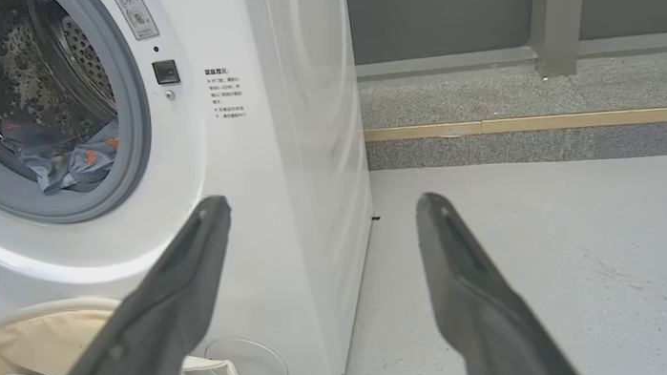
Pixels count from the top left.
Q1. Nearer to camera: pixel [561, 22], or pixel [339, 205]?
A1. pixel [339, 205]

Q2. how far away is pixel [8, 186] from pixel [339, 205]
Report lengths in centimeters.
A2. 42.3 cm

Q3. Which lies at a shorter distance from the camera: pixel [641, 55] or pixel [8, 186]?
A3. pixel [8, 186]

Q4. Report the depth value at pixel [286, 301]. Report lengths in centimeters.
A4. 54.0 cm

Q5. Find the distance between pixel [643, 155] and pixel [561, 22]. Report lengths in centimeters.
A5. 36.8 cm

